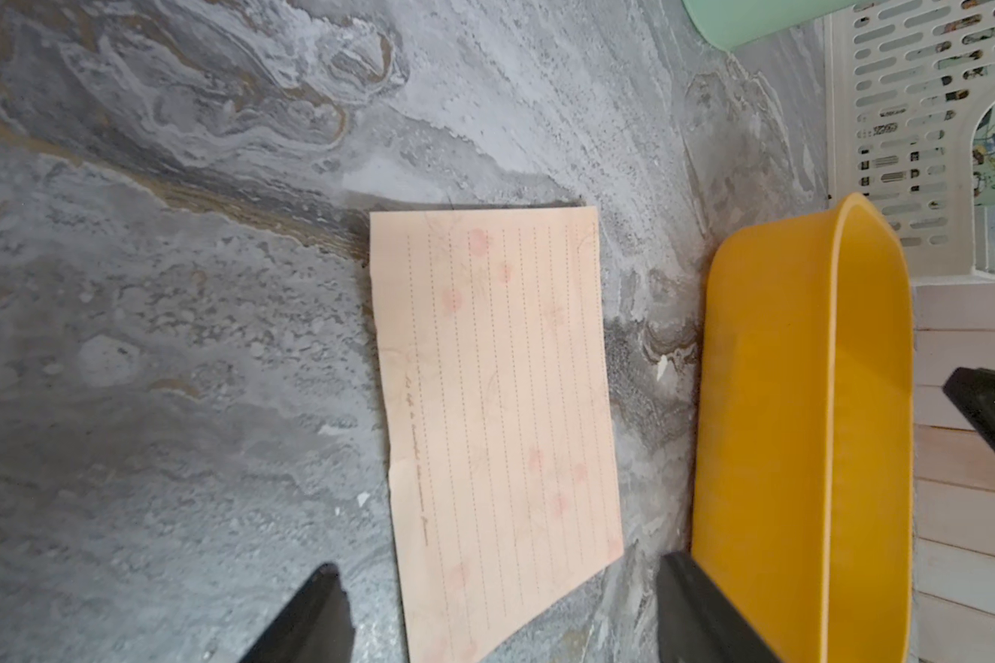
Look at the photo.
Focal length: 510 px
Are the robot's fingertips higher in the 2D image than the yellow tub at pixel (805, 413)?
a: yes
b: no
b: no
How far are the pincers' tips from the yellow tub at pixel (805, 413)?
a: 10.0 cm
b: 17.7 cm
b: 17.7 cm
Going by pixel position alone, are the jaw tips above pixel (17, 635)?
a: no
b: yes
b: yes
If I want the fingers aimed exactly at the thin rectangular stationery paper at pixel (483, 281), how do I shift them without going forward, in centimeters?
0.7 cm left, 1.5 cm up
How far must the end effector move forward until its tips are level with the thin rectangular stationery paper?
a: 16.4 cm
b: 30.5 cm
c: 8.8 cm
c: 8.8 cm
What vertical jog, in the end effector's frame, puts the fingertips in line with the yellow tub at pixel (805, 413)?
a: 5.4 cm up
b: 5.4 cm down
b: 5.4 cm down
